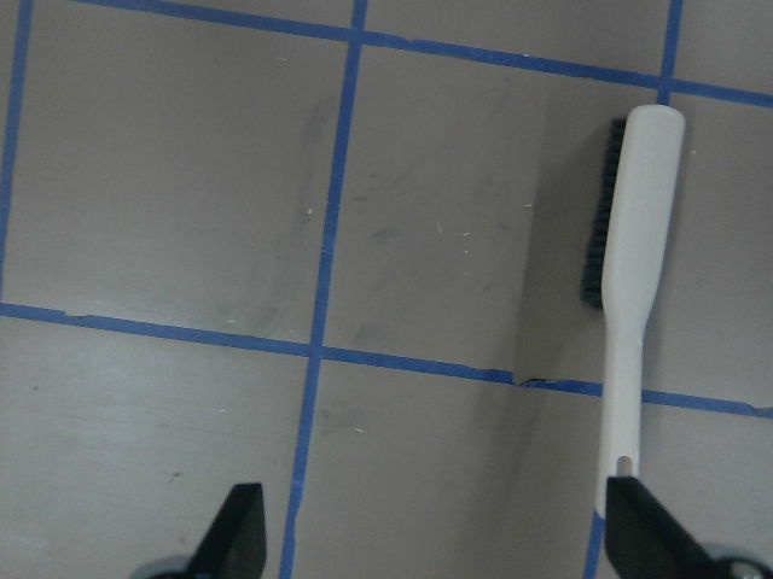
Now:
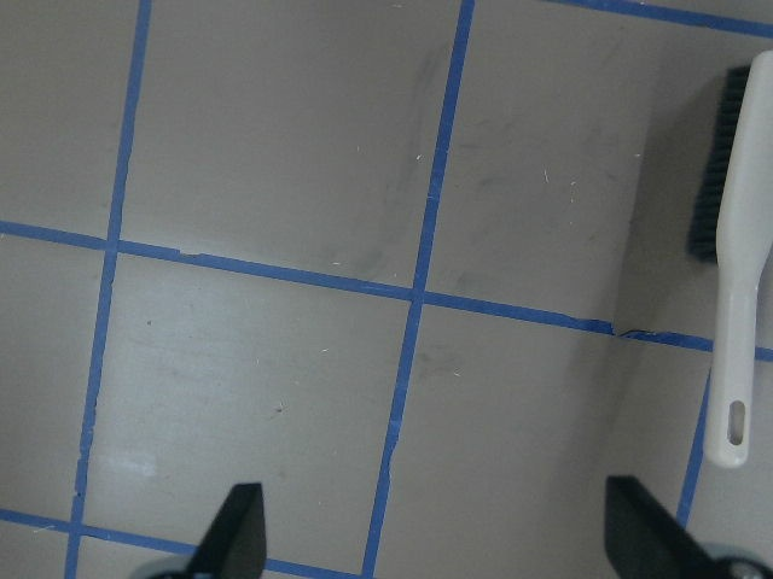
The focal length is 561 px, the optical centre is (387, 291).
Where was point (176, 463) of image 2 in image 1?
[70, 534]
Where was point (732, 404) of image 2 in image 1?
[618, 458]
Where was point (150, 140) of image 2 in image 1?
[30, 199]
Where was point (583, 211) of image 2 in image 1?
[478, 262]
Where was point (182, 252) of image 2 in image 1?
[68, 314]
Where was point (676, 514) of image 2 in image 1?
[584, 560]
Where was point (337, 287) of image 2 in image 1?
[232, 345]
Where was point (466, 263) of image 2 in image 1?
[363, 317]
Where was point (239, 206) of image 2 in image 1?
[127, 266]
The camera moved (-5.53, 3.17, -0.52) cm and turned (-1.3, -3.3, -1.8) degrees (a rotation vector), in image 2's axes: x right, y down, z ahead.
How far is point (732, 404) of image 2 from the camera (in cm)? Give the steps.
Match in image 1: (618, 458)
Lens distortion: small
With the camera's turn undone = (618, 458) rotated by (1.3, 3.3, 1.8) degrees = (650, 456)
Disparity in x = 650 - 732 = -82 px
Pixels from centre = 650 - 387 = 263 px
Depth = (focal length * move right - pixels from centre * move ahead) / disparity = (561 * (-5.53) - 263 * (-0.52)) / (-82) = (-3102.33 - (-136.76)) / (-82) = -2965.57 / (-82) = 36.2 cm
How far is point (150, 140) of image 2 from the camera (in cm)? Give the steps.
Match in image 1: (30, 199)
Lens distortion: small
With the camera's turn undone = (30, 199) rotated by (1.3, 3.3, 1.8) degrees = (76, 179)
Disparity in x = 76 - 150 = -74 px
Pixels from centre = 76 - 387 = -311 px
Depth = (focal length * move right - pixels from centre * move ahead) / disparity = (561 * (-5.53) - (-311) * (-0.52)) / (-74) = (-3102.33 - 161.72) / (-74) = -3264.05 / (-74) = 44.1 cm
